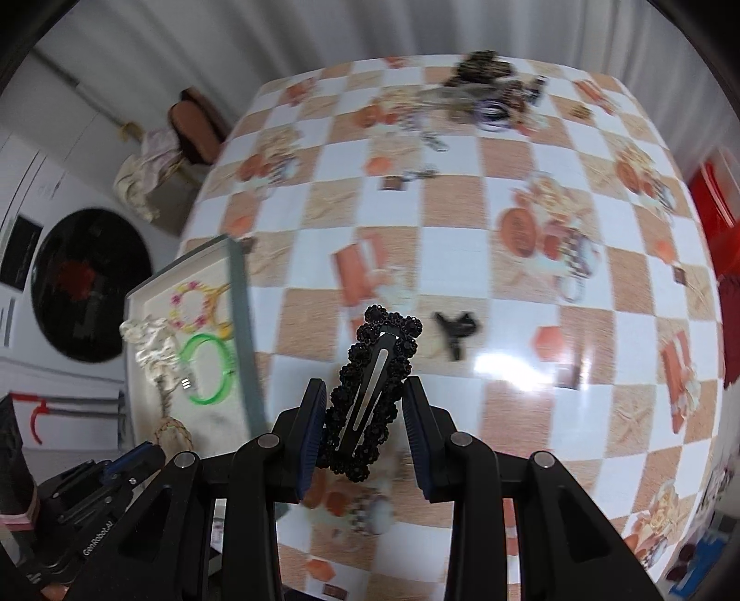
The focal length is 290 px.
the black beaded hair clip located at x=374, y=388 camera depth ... 0.117 meters
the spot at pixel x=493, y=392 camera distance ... 0.205 meters
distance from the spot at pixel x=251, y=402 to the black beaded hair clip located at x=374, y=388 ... 0.167 meters
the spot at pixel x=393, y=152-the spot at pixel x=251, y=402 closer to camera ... The spot at pixel x=251, y=402
